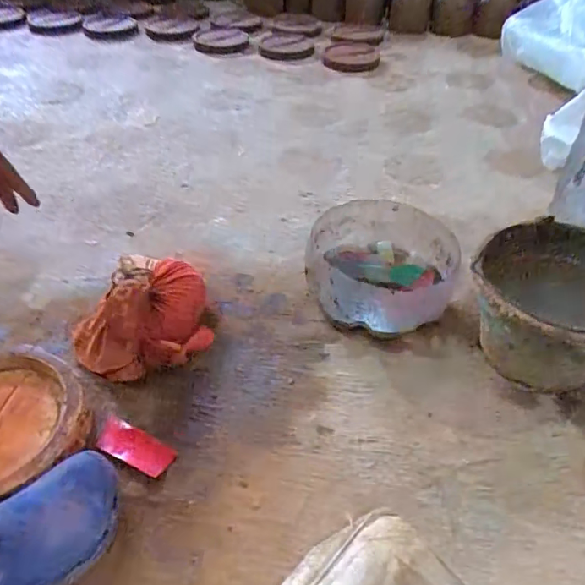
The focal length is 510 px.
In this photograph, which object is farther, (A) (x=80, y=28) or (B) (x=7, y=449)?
(A) (x=80, y=28)

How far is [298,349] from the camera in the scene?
31.22 inches

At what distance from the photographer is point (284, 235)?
3.333ft

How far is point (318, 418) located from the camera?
0.712m

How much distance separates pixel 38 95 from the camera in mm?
1452

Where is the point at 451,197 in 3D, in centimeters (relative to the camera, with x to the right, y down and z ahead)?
(39.9, -23.8, 127.1)

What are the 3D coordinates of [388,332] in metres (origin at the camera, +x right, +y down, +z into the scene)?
(0.150, 0.063, 0.794)

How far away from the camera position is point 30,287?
88.1cm

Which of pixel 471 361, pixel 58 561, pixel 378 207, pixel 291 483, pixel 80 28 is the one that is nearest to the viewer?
pixel 58 561

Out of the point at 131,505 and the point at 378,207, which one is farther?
the point at 378,207

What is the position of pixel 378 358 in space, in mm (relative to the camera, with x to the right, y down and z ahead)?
(133, 102, 787)

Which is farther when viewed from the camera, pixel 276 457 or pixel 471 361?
pixel 471 361

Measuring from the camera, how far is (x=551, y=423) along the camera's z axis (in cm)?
69.6

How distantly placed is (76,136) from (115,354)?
0.768 m

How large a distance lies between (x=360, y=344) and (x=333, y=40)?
1.098 m

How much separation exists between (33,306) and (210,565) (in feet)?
1.741

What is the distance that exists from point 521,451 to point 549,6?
1278mm

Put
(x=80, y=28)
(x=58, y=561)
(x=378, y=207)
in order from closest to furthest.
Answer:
(x=58, y=561) < (x=378, y=207) < (x=80, y=28)

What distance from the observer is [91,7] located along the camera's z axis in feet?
6.930

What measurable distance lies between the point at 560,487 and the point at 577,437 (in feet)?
0.272

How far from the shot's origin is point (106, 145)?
4.102 ft

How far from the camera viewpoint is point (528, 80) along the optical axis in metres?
1.327

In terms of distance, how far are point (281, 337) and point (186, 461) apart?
245 millimetres
